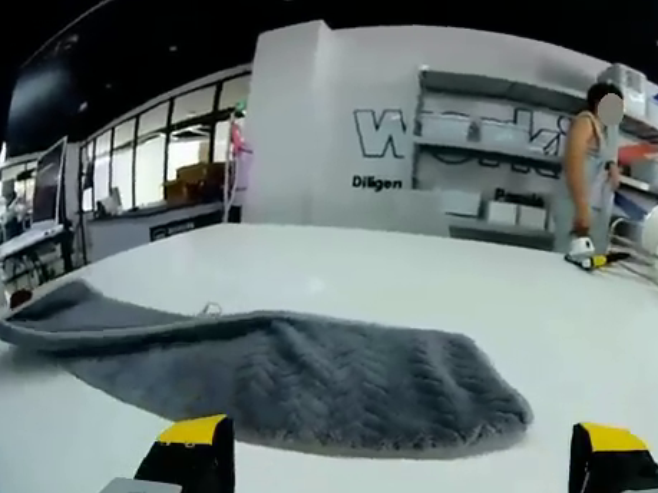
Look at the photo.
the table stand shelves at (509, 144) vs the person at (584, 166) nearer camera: the person
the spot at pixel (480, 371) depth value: 0.23 m
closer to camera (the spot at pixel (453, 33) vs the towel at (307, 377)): the towel at (307, 377)
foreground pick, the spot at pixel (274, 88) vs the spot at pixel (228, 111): the spot at pixel (274, 88)
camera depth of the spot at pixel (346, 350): 0.29 m
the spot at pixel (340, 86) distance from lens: 2.65 m
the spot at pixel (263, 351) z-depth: 0.29 m
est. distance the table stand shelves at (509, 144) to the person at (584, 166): 0.87 m
